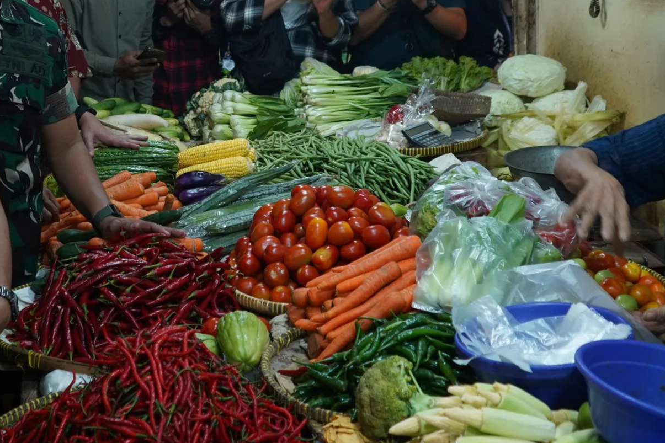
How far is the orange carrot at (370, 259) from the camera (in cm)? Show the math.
Edge pixels: (307, 284), (420, 242)
Actual span ~ 40.5 cm
Span in pixels = sqrt((420 - 307)**2 + (284 - 242)**2) = 121 px
Focal length ~ 990 px
Distance from the camera = focal length * actual span / span in pixels = 990 * 40.5 / 121 = 331.4 cm
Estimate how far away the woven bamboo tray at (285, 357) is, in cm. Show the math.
Edge pixels: (282, 333), (320, 426)
Actual span ~ 28.0 cm
Span in pixels = sqrt((320 - 282)**2 + (426 - 333)**2) = 100 px
Distance from the camera = focal length * actual span / span in pixels = 990 * 28.0 / 100 = 277.2 cm
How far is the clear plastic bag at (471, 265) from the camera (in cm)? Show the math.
Edge pixels: (415, 255), (530, 254)
Actual span ~ 34.7 cm
Span in pixels = sqrt((530 - 415)**2 + (255 - 254)**2) = 115 px
Distance from the camera = focal length * actual span / span in pixels = 990 * 34.7 / 115 = 298.7 cm
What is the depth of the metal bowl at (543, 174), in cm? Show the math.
Edge pixels: (504, 156), (574, 196)
Actual span ~ 38.3 cm
Span in pixels = sqrt((574 - 504)**2 + (196 - 156)**2) = 81 px
Distance from the camera = focal length * actual span / span in pixels = 990 * 38.3 / 81 = 468.1 cm
